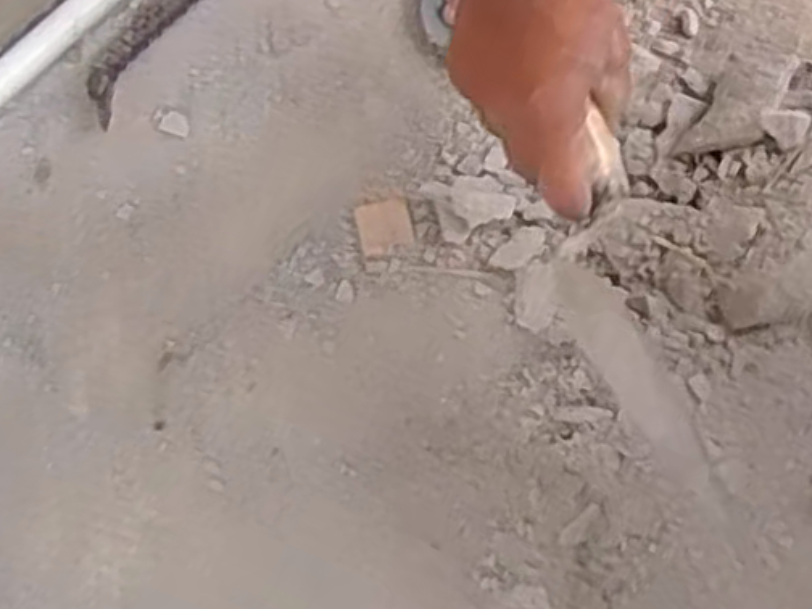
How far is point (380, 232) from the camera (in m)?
0.653
